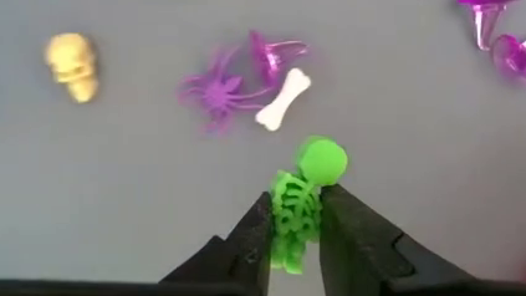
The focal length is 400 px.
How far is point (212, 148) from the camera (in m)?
0.16
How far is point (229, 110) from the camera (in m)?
0.16
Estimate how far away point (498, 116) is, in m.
0.16
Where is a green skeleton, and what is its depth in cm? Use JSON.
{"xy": [294, 215], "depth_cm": 9.9}
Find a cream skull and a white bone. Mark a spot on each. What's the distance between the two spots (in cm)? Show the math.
Cream skull: pixel (73, 66), depth ≈ 14.5 cm
White bone: pixel (282, 100), depth ≈ 15.4 cm
Gap in the image plane ≈ 7.7 cm
Depth gap = 15.4 - 14.5 = 0.9 cm
Distance = √(gap in the image plane² + depth gap²) = √(7.7² + 0.9²) = 7.8 cm
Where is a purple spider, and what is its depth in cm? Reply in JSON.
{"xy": [216, 93], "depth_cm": 15.4}
